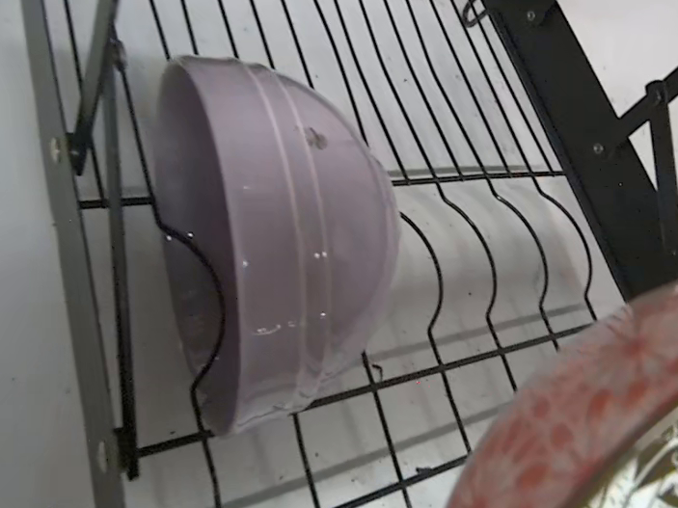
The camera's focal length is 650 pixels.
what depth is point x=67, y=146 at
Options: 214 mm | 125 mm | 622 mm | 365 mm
214 mm
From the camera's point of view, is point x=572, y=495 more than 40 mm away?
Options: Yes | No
Yes
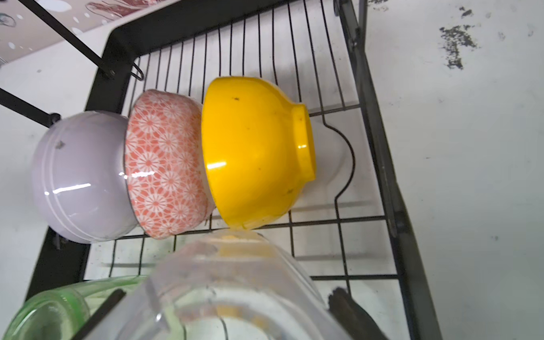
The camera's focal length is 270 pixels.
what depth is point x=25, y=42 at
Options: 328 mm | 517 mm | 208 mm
517 mm
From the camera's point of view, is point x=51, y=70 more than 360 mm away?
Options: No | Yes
Yes
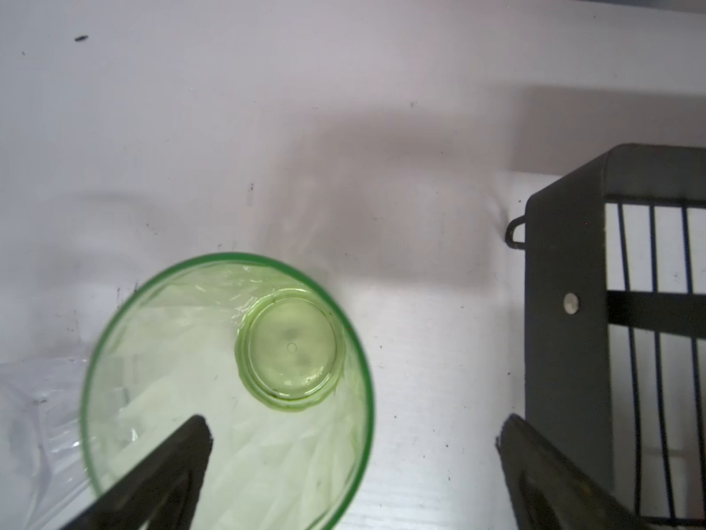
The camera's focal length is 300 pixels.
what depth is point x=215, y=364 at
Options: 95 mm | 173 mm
173 mm
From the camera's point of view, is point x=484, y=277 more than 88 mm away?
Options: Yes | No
Yes
